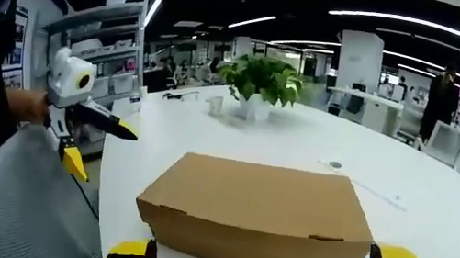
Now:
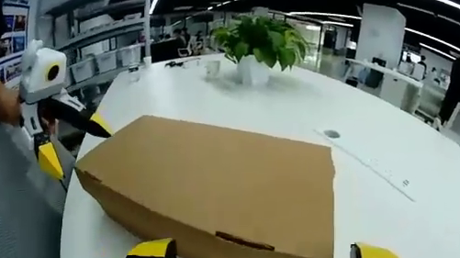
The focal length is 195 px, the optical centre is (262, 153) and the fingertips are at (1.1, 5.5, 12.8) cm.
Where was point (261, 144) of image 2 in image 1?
[291, 176]
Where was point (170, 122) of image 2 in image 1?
[214, 159]
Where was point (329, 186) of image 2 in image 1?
[354, 202]
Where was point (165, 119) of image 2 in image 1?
[208, 157]
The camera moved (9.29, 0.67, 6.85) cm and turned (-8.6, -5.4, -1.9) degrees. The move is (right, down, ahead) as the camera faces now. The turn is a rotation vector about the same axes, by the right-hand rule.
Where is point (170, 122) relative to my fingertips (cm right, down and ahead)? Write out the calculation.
In image 1: (214, 159)
Lens distortion: too large to triangulate
Estimated depth ≈ 25.5 cm
Right of the camera ≈ -13.2 cm
Down from the camera ≈ -4.4 cm
Offset = (right, down, depth) − fingertips = (-13.2, -4.4, 25.5) − (1.1, 5.5, 12.8) = (-14.3, -9.9, 12.7) cm
Is that point where the fingertips would close? no
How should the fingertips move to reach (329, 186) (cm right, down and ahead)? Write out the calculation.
In image 1: (354, 202)
Lens distortion: too large to triangulate
Estimated depth ≈ 16.8 cm
Right of the camera ≈ 6.1 cm
Down from the camera ≈ 3.0 cm
Offset = (right, down, depth) − fingertips = (6.1, 3.0, 16.8) − (1.1, 5.5, 12.8) = (5.0, -2.5, 4.0) cm
Is that point where the fingertips would close? no
